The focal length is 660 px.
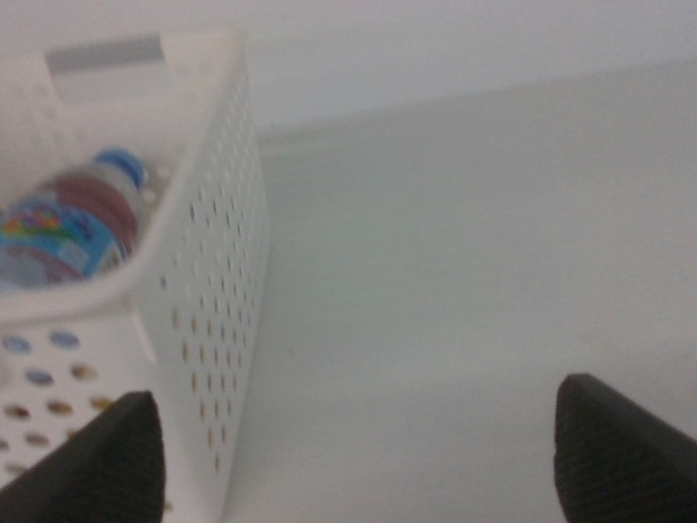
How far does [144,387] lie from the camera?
8.80 inches

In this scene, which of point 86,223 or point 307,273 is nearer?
point 86,223

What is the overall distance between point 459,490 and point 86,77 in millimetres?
326

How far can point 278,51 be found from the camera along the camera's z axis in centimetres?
59.5

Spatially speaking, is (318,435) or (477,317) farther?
(477,317)

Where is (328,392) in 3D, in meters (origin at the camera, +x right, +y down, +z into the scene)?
(-0.010, 0.069, 0.346)

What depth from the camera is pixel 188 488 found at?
26.5 centimetres

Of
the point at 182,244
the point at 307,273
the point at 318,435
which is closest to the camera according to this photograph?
the point at 182,244

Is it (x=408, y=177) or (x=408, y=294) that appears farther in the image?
(x=408, y=177)

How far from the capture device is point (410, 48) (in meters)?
0.600

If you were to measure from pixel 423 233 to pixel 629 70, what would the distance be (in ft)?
1.024

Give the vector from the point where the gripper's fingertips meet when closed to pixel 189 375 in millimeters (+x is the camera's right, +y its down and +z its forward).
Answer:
(-65, 14, 139)

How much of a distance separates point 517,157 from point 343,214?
0.509ft

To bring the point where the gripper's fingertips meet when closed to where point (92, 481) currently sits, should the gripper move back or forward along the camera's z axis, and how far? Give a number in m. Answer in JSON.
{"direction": "back", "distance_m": 0.031}

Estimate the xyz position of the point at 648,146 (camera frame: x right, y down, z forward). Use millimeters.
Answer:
(236, -91, 523)

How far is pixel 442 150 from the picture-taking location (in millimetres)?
583

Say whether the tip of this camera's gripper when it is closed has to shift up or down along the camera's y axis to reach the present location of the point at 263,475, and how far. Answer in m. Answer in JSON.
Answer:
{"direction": "down", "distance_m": 0.069}

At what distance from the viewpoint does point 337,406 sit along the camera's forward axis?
33.7 centimetres

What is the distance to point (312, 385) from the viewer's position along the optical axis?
0.352 meters

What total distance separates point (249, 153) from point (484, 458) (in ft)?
0.733

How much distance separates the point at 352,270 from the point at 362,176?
0.145 meters

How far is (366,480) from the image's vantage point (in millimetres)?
296

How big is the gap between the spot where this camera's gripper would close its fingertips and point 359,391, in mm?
227

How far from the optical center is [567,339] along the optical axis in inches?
13.84

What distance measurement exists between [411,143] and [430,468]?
370 millimetres

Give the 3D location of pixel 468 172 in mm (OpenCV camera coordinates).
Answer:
(97, -73, 537)

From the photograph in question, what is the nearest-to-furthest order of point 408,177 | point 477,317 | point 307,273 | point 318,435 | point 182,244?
point 182,244
point 318,435
point 477,317
point 307,273
point 408,177
